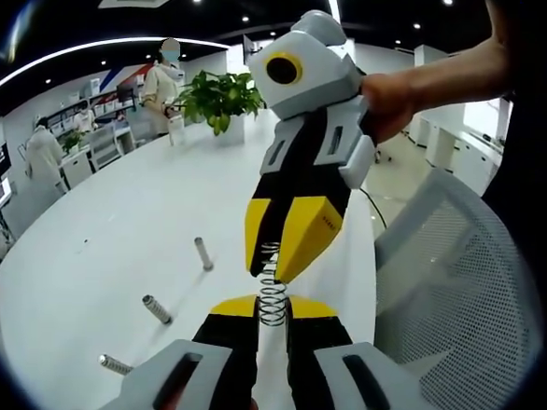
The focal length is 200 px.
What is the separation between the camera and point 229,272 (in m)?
0.269

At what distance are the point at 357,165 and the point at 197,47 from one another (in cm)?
670.5

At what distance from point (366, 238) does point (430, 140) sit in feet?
11.811

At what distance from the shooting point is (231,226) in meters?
0.355

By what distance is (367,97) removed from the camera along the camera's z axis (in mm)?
139

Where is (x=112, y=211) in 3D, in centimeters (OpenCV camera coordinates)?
(-44.5, 1.6, 41.2)

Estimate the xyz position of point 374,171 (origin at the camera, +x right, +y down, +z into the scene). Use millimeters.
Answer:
(1328, -438, 2326)

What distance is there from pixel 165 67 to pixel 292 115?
1595 millimetres

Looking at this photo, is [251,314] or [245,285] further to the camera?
[245,285]

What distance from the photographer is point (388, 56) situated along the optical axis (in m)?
3.345

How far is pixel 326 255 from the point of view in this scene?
11.36 inches

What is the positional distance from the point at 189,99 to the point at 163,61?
1.006 metres

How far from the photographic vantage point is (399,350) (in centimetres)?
18.9

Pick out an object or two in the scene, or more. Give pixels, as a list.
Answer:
- spring (273, 291)

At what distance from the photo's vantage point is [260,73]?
12.5cm

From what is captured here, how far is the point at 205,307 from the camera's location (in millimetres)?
219

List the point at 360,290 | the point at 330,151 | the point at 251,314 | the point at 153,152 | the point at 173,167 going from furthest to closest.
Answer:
the point at 153,152
the point at 173,167
the point at 360,290
the point at 330,151
the point at 251,314

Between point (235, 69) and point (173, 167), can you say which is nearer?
point (173, 167)
